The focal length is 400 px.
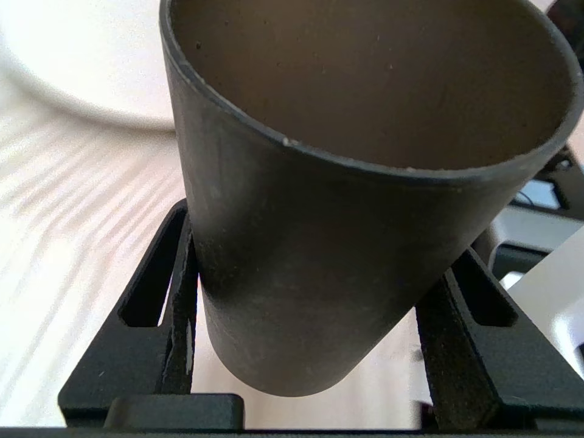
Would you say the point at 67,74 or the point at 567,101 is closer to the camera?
the point at 567,101

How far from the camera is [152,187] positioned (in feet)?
0.87

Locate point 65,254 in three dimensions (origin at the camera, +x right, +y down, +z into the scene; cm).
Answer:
(-12.9, 2.0, 21.6)

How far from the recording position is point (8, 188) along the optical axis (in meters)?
0.23

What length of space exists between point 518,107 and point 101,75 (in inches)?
9.11

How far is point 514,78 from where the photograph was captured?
0.11m

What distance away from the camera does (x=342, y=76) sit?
0.492 feet

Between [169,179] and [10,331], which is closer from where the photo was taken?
[10,331]

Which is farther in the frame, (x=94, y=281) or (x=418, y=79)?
(x=94, y=281)

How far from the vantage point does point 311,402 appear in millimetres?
201

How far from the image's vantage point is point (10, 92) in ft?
0.93

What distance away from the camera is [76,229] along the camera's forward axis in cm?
22.8

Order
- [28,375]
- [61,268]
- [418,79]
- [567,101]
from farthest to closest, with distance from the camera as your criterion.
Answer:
1. [61,268]
2. [28,375]
3. [418,79]
4. [567,101]

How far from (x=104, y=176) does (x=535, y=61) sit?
244 millimetres

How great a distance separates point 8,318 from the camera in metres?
0.18

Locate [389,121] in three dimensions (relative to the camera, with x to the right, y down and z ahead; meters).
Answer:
(0.035, -0.036, 0.147)

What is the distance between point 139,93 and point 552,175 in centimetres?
46.9

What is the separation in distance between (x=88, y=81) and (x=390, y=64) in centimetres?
19.7

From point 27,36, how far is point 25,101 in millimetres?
59

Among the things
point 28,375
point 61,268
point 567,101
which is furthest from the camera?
point 61,268

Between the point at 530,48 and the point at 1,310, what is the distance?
0.783 ft

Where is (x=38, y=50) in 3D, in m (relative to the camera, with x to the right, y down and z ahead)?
(-0.163, -0.109, 0.244)

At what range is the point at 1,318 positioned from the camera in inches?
7.24
